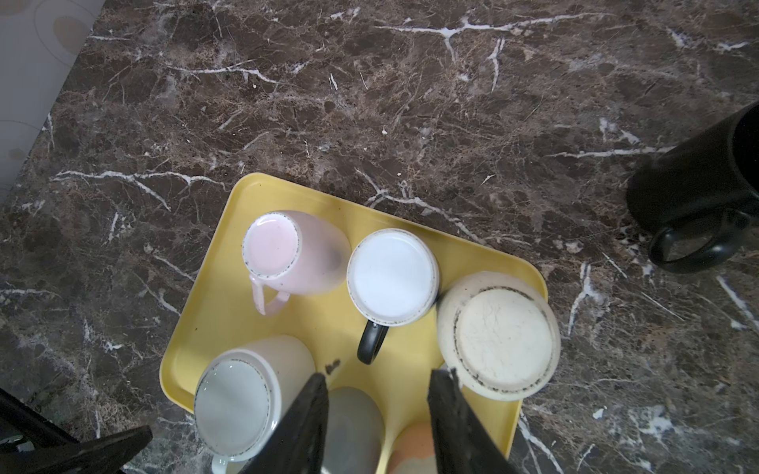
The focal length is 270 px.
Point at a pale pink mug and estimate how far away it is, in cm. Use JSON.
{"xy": [296, 249], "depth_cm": 21.3}
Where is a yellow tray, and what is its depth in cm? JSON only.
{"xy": [219, 323], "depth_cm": 32.3}
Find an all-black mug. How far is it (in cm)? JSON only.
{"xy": [691, 193], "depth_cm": 21.3}
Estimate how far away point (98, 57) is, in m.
0.447
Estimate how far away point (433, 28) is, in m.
0.351
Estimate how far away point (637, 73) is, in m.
0.299
